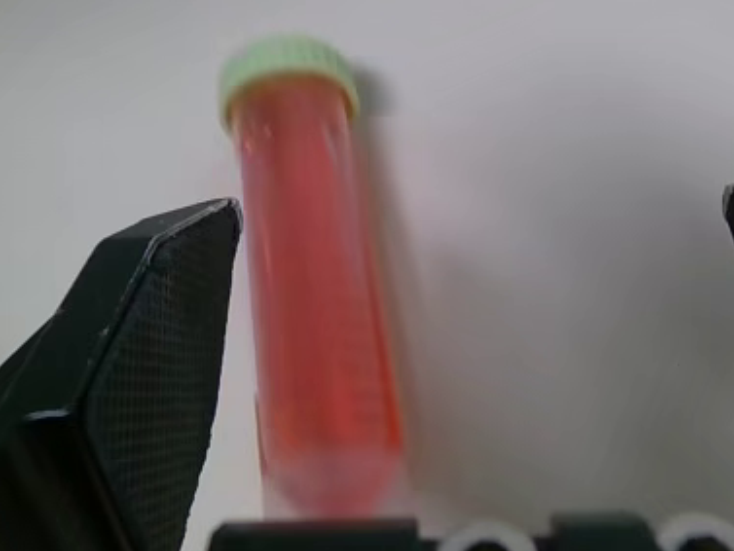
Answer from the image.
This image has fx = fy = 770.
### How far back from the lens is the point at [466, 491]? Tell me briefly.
Approximately 0.151 meters.

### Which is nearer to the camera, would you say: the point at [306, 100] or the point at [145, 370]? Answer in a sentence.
The point at [145, 370] is the nearer one.

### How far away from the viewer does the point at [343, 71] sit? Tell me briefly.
Roughly 0.186 meters.

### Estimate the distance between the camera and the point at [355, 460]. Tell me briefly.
0.147 meters.

